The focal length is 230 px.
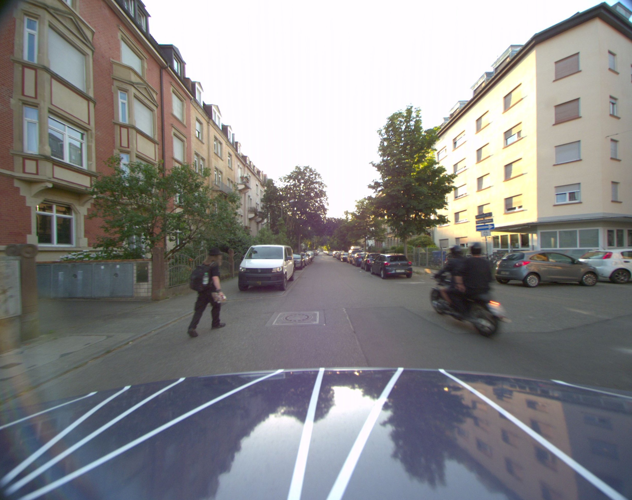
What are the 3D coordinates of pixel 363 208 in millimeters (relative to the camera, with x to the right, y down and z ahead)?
(5764, -4946, 27427)

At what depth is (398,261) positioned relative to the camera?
42.0ft

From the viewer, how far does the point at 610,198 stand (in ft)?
47.3

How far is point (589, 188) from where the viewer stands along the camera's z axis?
47.4 ft

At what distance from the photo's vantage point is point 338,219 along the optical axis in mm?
32454

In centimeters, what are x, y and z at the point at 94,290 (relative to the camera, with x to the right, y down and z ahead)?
(-715, 132, 775)

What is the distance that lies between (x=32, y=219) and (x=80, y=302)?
5.05m

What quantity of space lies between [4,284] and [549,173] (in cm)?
2506

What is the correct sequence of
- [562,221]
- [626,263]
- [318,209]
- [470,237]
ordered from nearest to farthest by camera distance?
[626,263] → [562,221] → [470,237] → [318,209]

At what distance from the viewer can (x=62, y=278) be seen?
7.75 m

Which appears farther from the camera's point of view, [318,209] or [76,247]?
[318,209]

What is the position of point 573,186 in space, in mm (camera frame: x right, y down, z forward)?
(17186, -4256, 15006)

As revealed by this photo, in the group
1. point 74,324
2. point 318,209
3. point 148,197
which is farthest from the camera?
point 318,209

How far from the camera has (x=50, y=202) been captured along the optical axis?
33.6 feet

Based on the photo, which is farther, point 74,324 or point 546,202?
point 546,202

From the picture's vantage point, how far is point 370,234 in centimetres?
2752

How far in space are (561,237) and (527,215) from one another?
255cm

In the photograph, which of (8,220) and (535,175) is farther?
(535,175)

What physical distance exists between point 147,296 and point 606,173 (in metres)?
25.7

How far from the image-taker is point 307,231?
34263 mm

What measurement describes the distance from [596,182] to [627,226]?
4.44 m

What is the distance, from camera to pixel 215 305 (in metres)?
4.41

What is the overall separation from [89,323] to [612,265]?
18.7 meters
